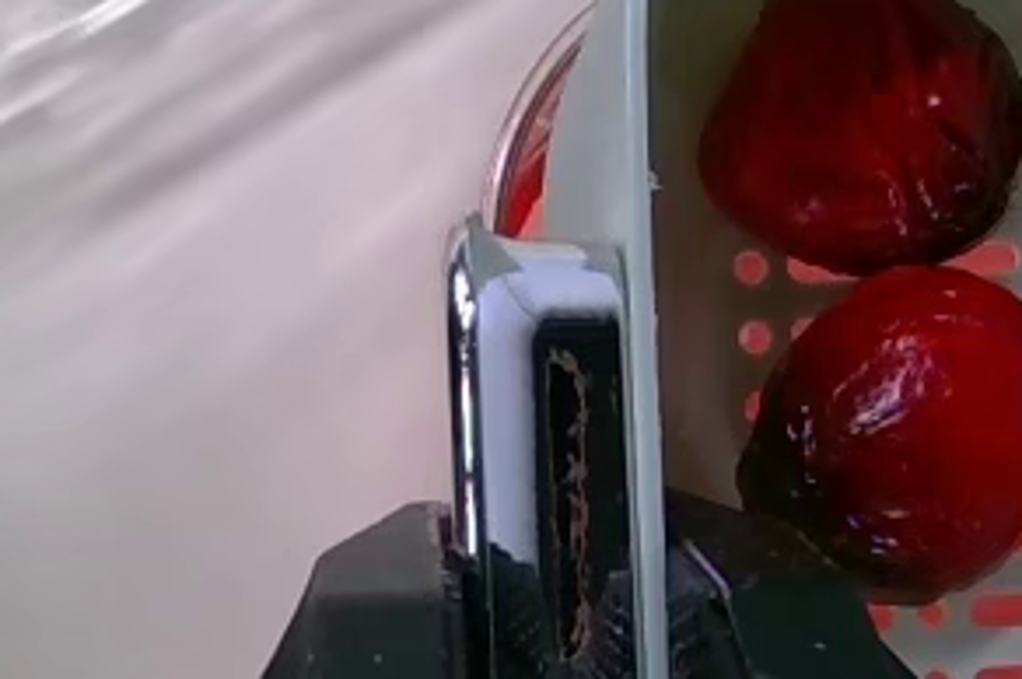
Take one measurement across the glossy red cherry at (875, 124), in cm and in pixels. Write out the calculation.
Real size ≈ 2.9 cm
Edges: (740, 57), (1009, 192)
Size in the image = √((1009 - 740)² + (192 - 57)²) = 301 px
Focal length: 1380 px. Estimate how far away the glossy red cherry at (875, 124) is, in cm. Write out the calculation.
Depth = focal length · real size / size in the image = 1380 · 2.9 / 301 = 13.3 cm
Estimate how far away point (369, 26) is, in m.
0.22
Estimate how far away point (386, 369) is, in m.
0.22
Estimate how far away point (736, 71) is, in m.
0.14
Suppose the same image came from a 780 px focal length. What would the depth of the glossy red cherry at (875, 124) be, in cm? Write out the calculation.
Depth = focal length · real size / size in the image = 780 · 2.9 / 301 = 7.5 cm
